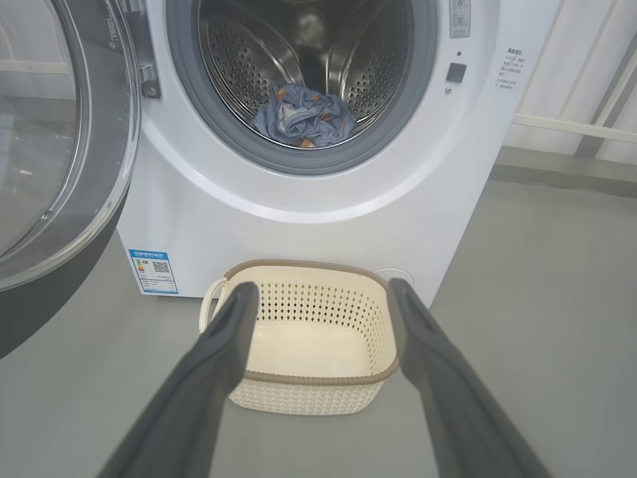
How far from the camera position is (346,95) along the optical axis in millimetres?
701

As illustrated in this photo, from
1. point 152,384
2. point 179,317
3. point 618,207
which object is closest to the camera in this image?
point 152,384

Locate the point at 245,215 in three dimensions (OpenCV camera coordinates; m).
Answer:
(-0.112, -0.035, 0.498)

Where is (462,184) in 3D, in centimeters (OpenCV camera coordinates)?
(21.3, -8.0, 46.4)

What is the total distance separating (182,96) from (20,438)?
506mm

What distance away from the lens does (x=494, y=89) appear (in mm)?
385

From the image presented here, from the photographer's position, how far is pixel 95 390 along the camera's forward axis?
1.611ft

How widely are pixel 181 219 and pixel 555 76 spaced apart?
1413 millimetres

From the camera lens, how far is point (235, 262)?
55.8 centimetres

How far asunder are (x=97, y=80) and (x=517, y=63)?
0.450 meters

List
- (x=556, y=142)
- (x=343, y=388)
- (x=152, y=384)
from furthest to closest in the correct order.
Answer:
(x=556, y=142) → (x=152, y=384) → (x=343, y=388)

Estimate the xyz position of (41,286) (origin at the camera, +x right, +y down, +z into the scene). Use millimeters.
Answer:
(-253, 44, 296)

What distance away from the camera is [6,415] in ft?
1.469

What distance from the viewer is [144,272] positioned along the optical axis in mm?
575

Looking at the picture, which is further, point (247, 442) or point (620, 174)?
point (620, 174)

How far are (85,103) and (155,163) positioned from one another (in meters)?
0.164

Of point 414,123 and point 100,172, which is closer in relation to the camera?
point 100,172

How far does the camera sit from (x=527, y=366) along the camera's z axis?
0.573 m

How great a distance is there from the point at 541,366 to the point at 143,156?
74.7 centimetres

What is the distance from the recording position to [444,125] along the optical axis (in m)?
0.428

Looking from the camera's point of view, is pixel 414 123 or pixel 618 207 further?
pixel 618 207

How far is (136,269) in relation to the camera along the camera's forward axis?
57.2cm

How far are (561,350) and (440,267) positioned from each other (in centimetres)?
30.9
